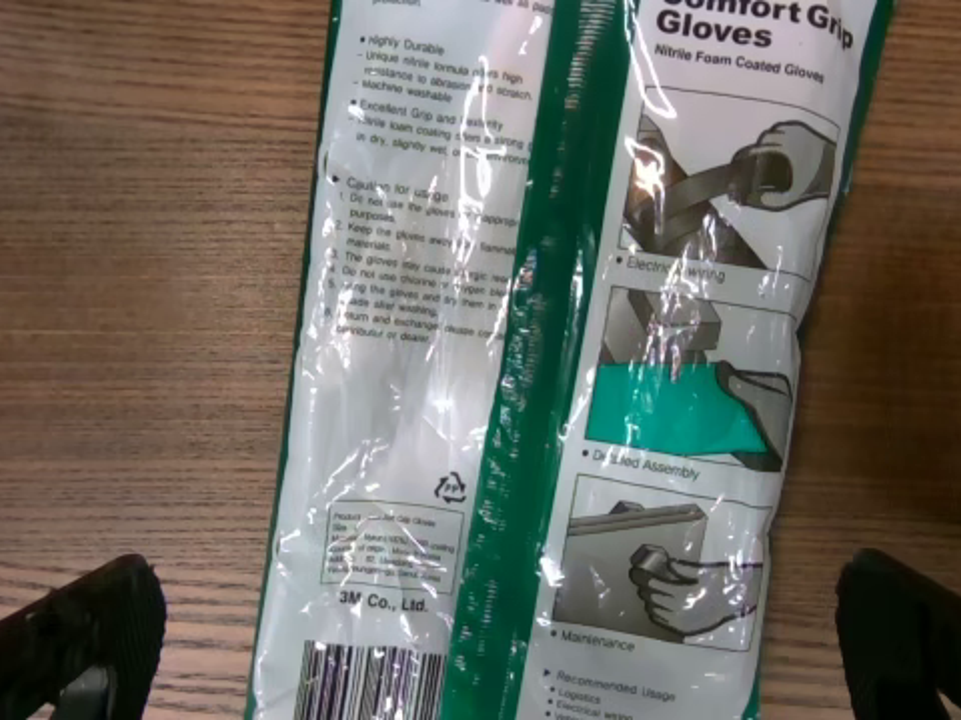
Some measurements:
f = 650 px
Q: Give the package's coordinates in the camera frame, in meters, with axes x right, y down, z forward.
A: [0.019, -0.048, 0.155]
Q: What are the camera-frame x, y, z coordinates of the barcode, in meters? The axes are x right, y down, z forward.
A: [-0.035, 0.083, 0.166]
